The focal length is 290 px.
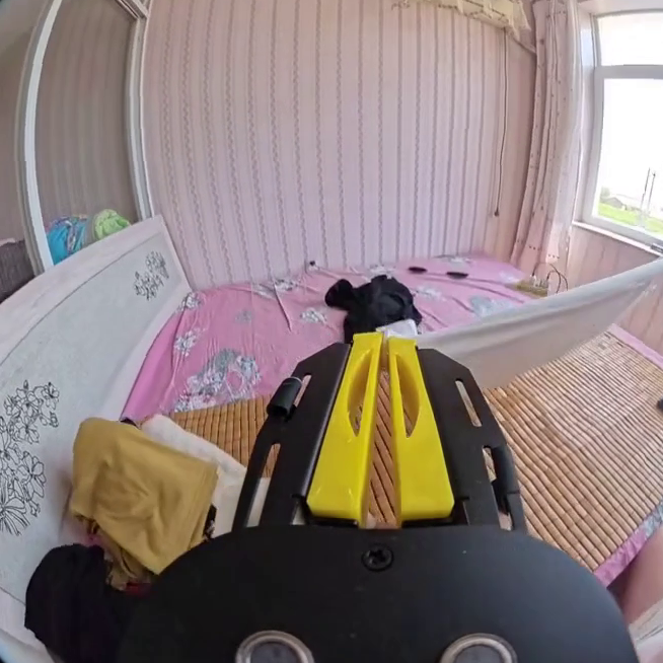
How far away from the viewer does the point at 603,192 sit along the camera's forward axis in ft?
4.280

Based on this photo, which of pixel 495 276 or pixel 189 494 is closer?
pixel 189 494

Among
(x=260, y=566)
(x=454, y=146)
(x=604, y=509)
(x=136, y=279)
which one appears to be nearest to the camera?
(x=260, y=566)

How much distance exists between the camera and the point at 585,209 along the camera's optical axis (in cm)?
149.1

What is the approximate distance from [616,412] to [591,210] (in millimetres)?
1759

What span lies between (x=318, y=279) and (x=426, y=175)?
1006mm

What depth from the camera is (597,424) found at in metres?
0.617

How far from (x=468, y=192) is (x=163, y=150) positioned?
2044mm

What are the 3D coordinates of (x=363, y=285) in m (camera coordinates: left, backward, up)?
(-0.164, -1.483, 0.242)

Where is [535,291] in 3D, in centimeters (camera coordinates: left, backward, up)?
(-117.7, -137.0, 24.1)

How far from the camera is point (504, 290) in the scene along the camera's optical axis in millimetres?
1452

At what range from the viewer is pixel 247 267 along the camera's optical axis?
1787 mm

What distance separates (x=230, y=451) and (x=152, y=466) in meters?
0.312

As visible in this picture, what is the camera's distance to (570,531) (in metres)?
0.399

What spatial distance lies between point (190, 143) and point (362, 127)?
1019mm

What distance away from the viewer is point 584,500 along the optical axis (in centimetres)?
44.7

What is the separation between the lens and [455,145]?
1.592 metres

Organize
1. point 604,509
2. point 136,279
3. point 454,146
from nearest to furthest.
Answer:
point 604,509
point 136,279
point 454,146

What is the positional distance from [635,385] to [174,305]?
2270 mm

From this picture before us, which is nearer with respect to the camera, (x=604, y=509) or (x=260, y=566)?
(x=260, y=566)

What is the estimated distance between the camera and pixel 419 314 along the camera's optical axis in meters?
1.263

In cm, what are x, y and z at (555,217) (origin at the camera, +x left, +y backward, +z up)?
(-157.0, -153.7, 84.8)

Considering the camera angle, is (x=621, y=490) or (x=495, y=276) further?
(x=495, y=276)
